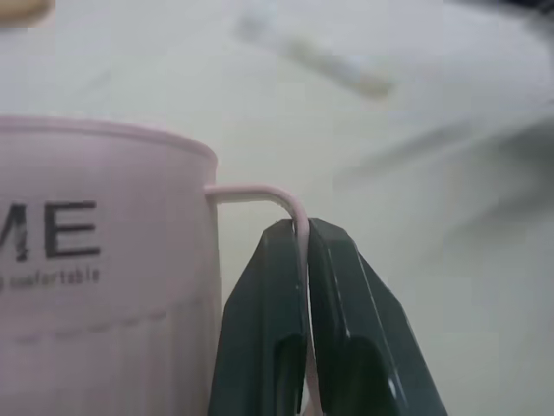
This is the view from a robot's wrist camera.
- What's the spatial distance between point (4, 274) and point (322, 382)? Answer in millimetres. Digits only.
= 64
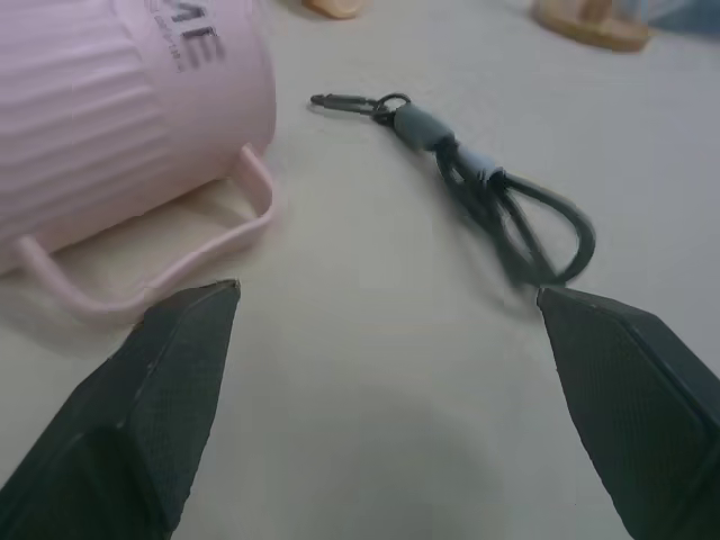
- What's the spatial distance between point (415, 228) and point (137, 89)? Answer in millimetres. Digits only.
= 104
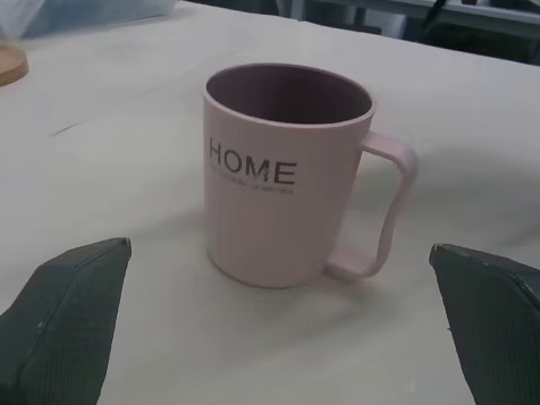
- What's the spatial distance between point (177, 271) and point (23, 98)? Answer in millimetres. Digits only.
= 301
